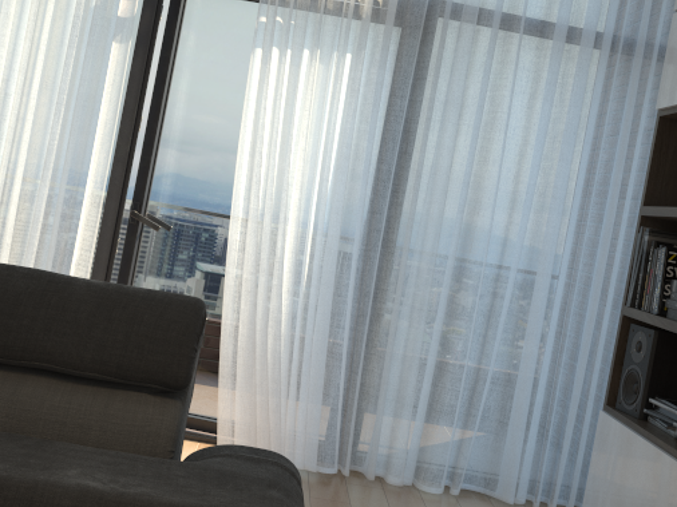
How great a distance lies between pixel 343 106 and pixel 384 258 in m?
0.66

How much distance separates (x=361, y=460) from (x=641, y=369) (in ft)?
4.22

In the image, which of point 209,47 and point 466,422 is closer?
point 466,422

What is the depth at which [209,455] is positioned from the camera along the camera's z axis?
10.6ft

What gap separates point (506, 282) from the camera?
16.1 feet

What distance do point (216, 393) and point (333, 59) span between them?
1.56 meters

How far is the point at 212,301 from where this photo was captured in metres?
5.28

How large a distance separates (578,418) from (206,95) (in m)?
2.14

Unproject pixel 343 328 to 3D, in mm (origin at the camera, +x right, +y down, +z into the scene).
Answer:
(20, 303, 4834)

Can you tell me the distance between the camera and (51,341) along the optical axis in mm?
3188

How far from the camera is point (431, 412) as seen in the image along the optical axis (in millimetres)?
4941

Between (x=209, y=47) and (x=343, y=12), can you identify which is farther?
(x=209, y=47)

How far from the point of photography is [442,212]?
4857 millimetres

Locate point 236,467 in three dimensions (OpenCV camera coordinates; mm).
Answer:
(-256, 537, 3026)

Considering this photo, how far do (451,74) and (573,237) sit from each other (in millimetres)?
855

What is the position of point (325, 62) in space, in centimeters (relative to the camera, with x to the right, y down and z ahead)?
(-5, -78, 479)

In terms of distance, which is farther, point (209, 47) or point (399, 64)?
point (209, 47)

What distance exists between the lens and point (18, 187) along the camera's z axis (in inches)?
188

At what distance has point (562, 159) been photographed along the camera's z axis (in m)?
4.87

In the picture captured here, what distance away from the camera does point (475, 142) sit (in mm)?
4894

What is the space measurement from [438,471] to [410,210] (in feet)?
3.52
